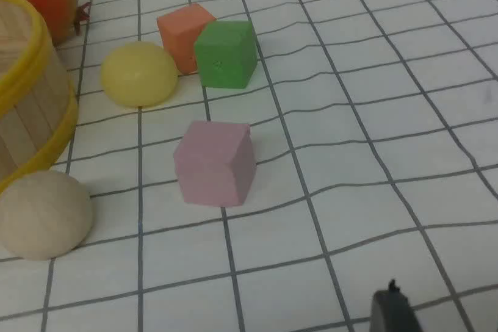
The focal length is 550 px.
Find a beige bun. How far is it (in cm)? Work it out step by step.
Position in the image: (43, 214)
Endpoints: (24, 176), (63, 254)
Size in pixels = √((63 - 24)² + (254 - 176)²) = 87 px
Physical size ≈ 4.9 cm
Distance from the camera = focal length · physical size / size in pixels = 550 · 4.9 / 87 = 31.0 cm
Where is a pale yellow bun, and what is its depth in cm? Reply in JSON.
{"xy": [138, 74], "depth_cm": 39.5}
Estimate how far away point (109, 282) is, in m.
0.302
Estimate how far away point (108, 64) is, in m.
0.402
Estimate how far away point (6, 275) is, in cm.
30.4
